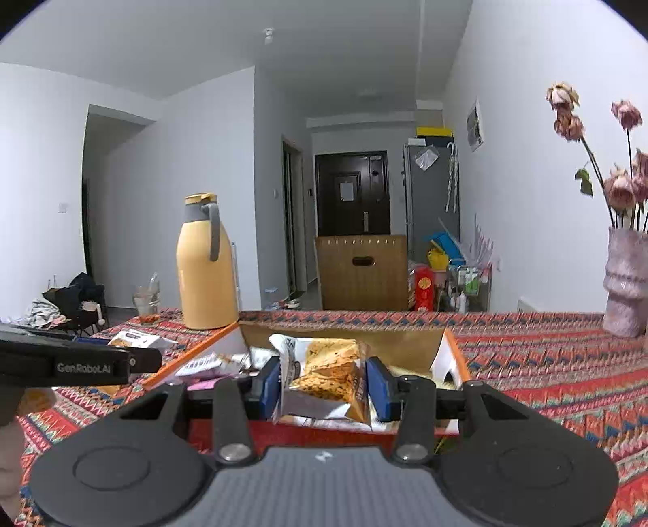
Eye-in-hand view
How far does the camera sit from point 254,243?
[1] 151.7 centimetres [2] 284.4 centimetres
2
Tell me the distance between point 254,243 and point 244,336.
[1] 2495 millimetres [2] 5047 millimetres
1
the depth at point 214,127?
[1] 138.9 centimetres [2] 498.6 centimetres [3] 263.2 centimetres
3
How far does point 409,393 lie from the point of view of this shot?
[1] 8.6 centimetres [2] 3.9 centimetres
1
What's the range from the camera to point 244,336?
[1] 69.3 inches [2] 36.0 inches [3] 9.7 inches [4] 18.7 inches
4
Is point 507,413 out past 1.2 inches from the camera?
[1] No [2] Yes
2
